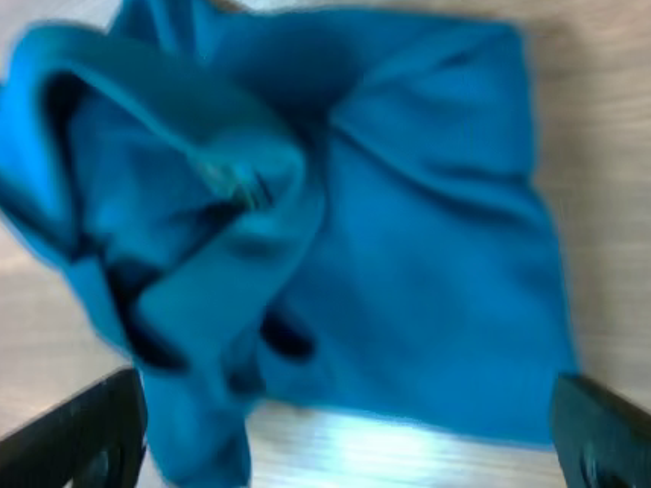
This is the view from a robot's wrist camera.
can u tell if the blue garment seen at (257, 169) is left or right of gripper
Left.

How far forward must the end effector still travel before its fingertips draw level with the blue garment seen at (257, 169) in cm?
11.0 centimetres.

